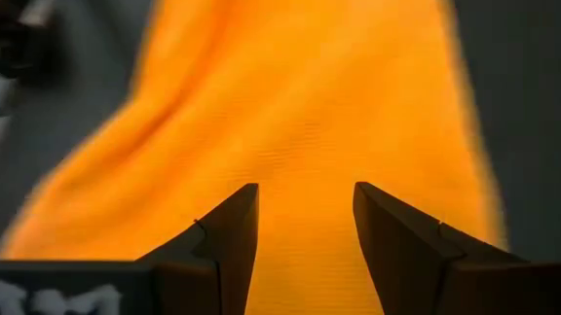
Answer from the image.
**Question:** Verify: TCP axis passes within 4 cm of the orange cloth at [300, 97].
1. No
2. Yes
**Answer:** 2. Yes

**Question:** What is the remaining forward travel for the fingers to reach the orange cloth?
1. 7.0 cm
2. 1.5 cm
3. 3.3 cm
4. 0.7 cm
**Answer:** 1. 7.0 cm

